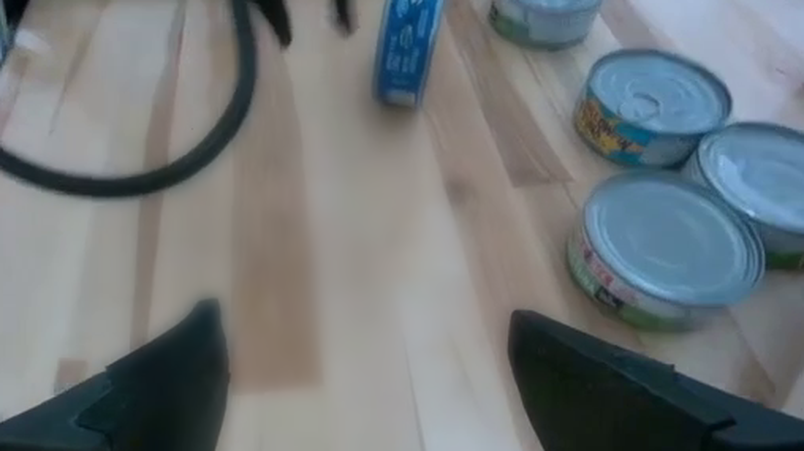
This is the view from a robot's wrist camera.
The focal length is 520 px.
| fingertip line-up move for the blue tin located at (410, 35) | Right by 4 cm and up by 6 cm. |
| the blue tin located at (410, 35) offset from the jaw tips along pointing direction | 25 cm. |
